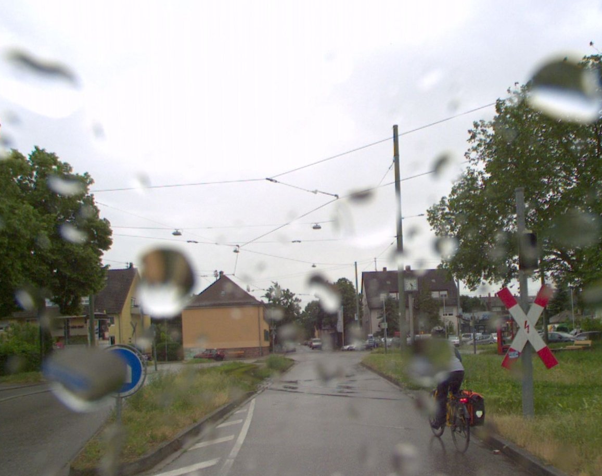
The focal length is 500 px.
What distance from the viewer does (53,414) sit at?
618cm

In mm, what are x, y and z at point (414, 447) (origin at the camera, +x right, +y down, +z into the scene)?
(1569, 2819, 6443)

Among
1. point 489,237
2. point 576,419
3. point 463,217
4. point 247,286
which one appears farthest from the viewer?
point 247,286

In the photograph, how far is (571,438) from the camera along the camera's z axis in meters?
5.27

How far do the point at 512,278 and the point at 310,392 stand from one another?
26004mm

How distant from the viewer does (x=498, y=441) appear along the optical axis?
6.31 meters

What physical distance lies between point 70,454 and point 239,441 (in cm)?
239

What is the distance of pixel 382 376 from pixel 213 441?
13.1m

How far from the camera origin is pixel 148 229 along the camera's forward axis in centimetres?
682

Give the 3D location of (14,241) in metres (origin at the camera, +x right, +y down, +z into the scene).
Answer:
(-11.37, 0.29, 21.23)

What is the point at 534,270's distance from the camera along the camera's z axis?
34.6 m

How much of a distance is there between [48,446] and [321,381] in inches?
514

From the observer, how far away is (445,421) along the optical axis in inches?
261

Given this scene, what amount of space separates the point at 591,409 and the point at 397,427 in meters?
3.29

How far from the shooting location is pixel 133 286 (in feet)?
244

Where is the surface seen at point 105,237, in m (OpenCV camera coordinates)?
(-10.70, 0.16, 29.08)

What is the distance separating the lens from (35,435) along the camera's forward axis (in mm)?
6032

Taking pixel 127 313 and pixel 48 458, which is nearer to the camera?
pixel 48 458

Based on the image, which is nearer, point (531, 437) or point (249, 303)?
point (531, 437)

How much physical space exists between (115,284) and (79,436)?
70.8m

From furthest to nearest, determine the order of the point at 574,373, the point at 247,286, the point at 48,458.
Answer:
the point at 247,286
the point at 574,373
the point at 48,458

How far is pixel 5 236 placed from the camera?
2087 cm

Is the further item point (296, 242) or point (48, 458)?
point (296, 242)
